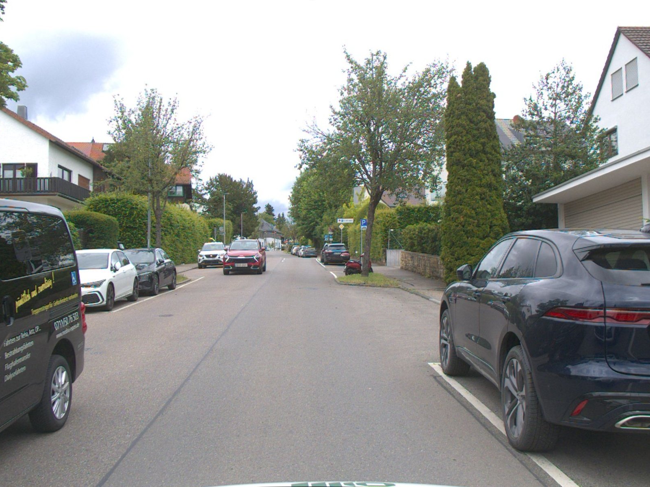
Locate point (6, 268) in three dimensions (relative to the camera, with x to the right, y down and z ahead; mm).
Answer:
(-2426, 184, 4943)

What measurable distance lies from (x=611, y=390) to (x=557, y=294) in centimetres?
70

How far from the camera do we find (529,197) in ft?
77.6

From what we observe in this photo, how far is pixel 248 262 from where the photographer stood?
3133cm

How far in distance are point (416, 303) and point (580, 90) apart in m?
10.9

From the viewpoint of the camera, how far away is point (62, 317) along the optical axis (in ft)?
17.7

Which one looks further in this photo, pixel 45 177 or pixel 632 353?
pixel 45 177

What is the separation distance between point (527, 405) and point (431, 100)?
22730 mm

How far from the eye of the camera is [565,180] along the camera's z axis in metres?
23.4

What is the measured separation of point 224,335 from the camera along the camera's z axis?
1098cm

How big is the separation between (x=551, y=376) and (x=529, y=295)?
659mm

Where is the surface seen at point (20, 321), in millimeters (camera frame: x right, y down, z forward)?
(-2109, 514, 4503)

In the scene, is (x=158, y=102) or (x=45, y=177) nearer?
(x=158, y=102)

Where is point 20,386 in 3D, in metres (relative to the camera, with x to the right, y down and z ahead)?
(-2.14, 0.96, 4.57)

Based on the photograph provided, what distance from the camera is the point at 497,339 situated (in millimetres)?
5804

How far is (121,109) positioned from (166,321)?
14995mm

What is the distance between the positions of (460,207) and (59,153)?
104ft

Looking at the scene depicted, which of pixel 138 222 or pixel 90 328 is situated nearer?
pixel 90 328

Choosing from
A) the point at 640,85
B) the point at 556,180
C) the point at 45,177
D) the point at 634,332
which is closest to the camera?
the point at 634,332

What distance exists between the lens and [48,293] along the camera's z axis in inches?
201

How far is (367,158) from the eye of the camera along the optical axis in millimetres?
30594

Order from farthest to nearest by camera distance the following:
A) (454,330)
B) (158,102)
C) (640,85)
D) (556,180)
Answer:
(640,85), (158,102), (556,180), (454,330)

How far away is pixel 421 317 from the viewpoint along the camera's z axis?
47.1 ft
